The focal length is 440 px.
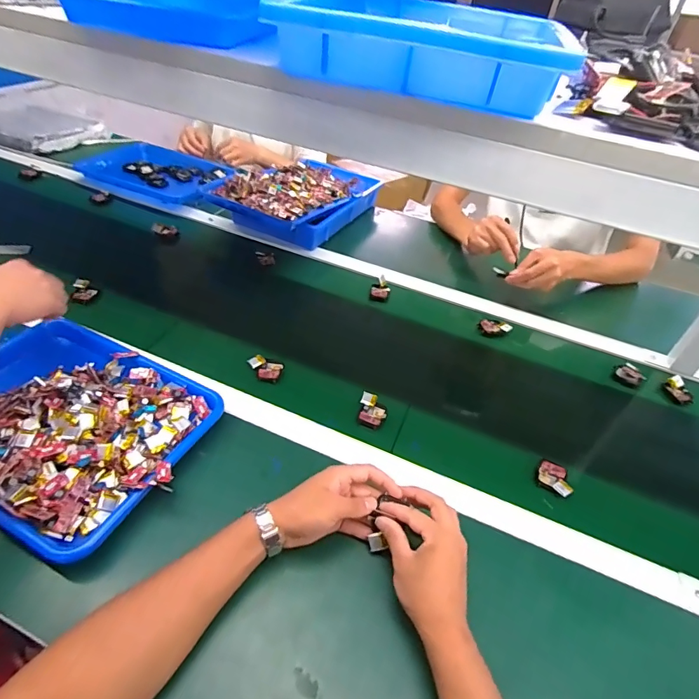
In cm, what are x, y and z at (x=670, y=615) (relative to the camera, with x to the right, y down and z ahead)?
(32.1, 26.7, 43.8)

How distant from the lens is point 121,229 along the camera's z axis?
822 mm

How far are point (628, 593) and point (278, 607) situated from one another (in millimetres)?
365

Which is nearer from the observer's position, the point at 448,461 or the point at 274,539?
the point at 274,539

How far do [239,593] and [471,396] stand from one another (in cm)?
90.0

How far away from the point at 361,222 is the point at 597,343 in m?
0.624

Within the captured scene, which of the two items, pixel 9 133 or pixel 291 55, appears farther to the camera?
pixel 9 133

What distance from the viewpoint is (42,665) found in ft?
1.087

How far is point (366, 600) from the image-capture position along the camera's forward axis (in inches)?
17.60

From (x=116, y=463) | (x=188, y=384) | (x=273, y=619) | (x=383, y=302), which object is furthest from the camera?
(x=383, y=302)

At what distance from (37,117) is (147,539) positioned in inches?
52.23

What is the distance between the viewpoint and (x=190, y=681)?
0.381 m

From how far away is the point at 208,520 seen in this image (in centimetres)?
54.0

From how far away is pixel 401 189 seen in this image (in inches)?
90.79

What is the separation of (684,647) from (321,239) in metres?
0.822

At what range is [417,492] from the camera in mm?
474

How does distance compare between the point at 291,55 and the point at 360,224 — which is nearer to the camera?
the point at 291,55

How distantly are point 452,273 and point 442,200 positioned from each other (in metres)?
0.205

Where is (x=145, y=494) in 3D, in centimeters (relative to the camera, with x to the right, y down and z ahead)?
(-22.4, 15.9, 47.9)

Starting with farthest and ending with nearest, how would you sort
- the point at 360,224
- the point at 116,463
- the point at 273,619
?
the point at 360,224
the point at 116,463
the point at 273,619

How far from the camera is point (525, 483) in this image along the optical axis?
0.590 meters

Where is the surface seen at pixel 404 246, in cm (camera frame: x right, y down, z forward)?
(13.9, -26.0, 110.7)

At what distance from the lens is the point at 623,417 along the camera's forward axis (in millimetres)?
885
